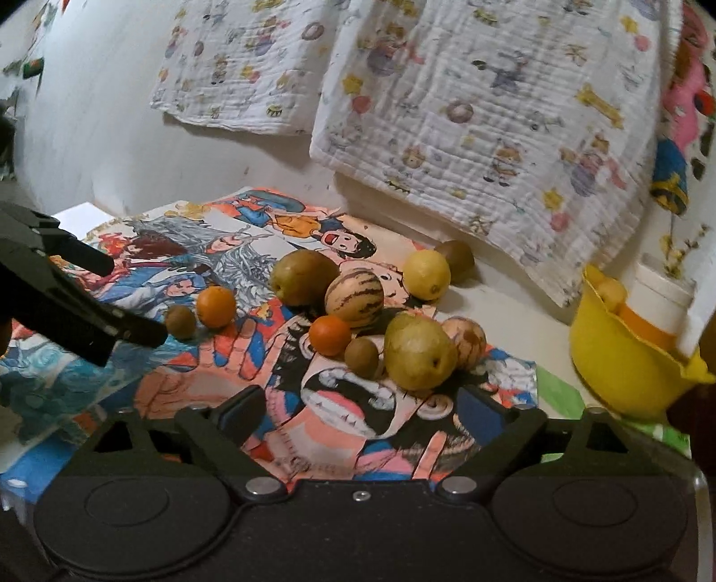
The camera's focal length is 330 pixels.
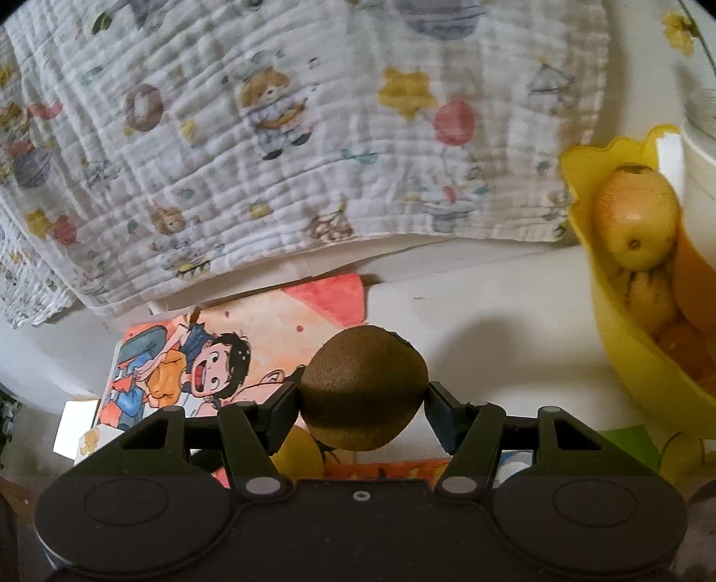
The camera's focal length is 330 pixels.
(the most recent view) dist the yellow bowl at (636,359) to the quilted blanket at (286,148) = 21.7 cm
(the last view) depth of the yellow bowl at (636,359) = 11.5 cm
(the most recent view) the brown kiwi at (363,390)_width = 4.8 cm
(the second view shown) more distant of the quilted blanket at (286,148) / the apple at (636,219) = the quilted blanket
